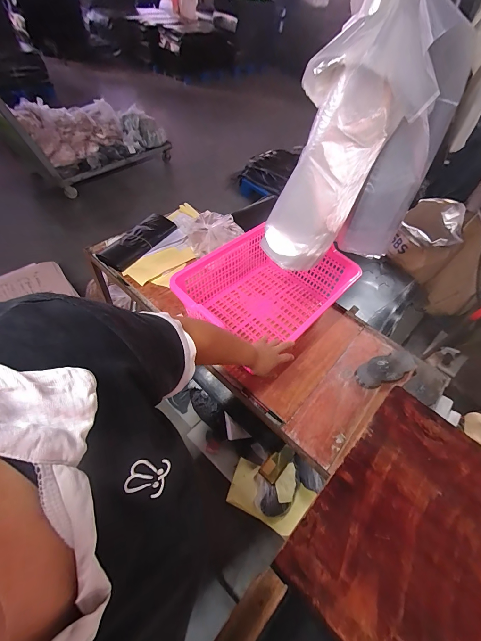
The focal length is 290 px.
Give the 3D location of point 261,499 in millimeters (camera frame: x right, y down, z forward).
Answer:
(78, 671, 1076)

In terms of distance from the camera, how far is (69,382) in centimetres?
18.5

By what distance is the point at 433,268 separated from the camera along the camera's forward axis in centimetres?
184.5

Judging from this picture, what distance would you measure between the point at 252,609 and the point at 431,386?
29.31 inches

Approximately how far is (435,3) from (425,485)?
0.725 meters

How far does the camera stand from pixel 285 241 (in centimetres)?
64.5

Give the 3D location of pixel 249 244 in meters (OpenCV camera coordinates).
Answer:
(0.030, -0.259, 0.986)

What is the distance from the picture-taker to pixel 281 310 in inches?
38.88

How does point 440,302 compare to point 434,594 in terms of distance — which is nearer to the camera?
point 434,594

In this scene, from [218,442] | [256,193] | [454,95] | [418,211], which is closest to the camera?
[454,95]

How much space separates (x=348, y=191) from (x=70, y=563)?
0.647m

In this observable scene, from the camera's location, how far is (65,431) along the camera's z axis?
0.177 m

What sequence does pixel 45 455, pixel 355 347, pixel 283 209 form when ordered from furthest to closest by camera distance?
pixel 355 347 > pixel 283 209 > pixel 45 455

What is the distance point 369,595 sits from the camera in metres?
0.408

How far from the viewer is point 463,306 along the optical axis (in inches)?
74.24

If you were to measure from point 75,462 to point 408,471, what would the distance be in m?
0.557

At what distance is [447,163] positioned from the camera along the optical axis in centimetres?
215.1

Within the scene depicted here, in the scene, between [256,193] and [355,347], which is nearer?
[355,347]

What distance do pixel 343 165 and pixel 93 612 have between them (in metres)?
0.643

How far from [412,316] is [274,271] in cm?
108.2

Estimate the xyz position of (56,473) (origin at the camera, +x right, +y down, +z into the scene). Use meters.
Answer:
(-0.106, 0.088, 0.166)

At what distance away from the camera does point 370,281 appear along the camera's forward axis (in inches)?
67.24

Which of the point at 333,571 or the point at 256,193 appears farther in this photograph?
the point at 256,193
